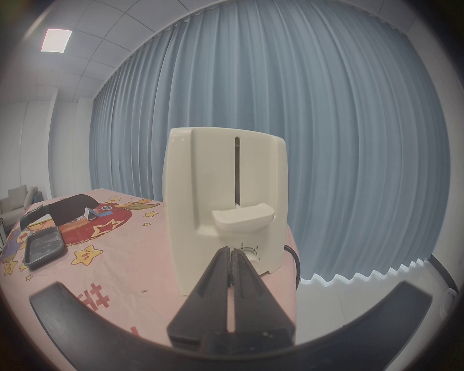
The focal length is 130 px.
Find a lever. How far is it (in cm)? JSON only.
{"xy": [243, 217], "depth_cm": 8.8}
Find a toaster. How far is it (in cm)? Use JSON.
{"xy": [225, 194], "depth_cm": 9.9}
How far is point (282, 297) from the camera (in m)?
0.098
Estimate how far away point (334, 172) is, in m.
0.613
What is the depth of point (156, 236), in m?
0.207
